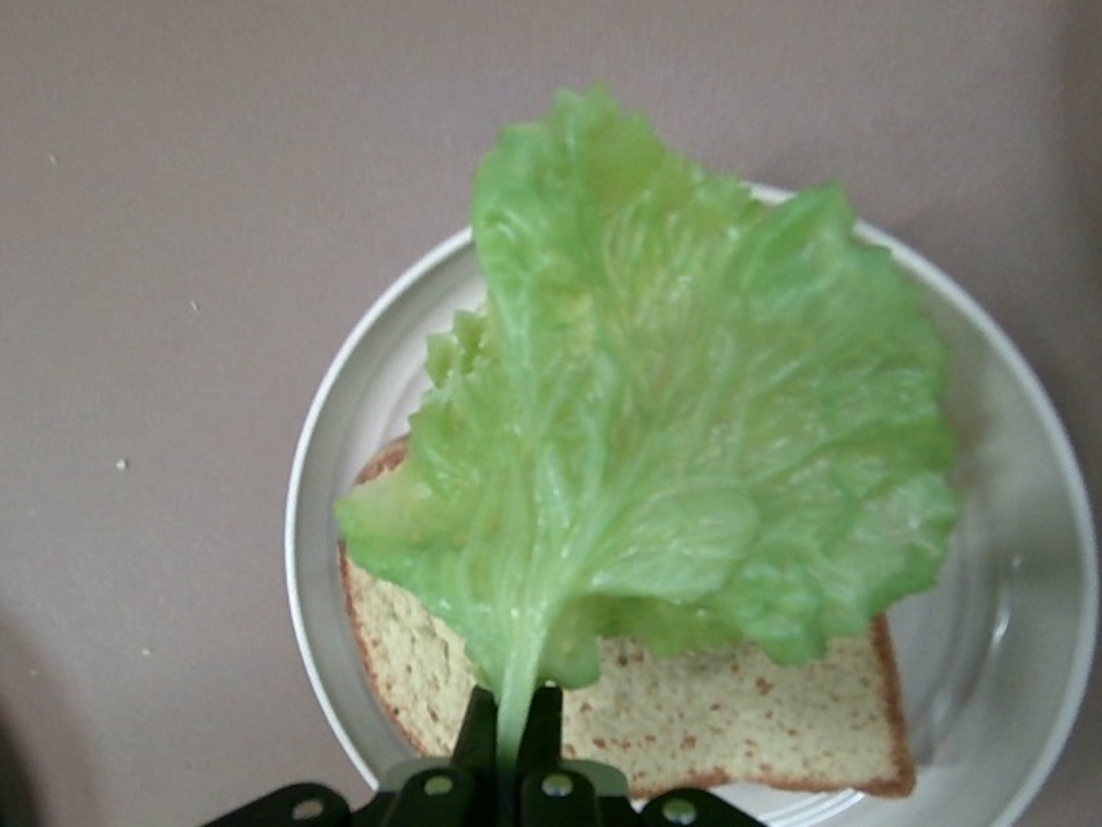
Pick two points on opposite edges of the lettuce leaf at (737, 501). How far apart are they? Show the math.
True size ≈ 10.1 cm
Edges: (427, 370), (929, 583)
Apparent size = √((929 - 427)² + (583 - 370)²) = 545 px
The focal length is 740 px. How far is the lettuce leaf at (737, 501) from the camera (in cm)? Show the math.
Distance = focal length · true size / apparent size = 740 · 10.1 / 545 = 13.7 cm
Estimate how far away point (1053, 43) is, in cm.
16.4
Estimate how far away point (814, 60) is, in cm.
17.8
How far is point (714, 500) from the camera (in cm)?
12.8
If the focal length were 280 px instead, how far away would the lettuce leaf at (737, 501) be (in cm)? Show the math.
Distance = focal length · true size / apparent size = 280 · 10.1 / 545 = 5.2 cm
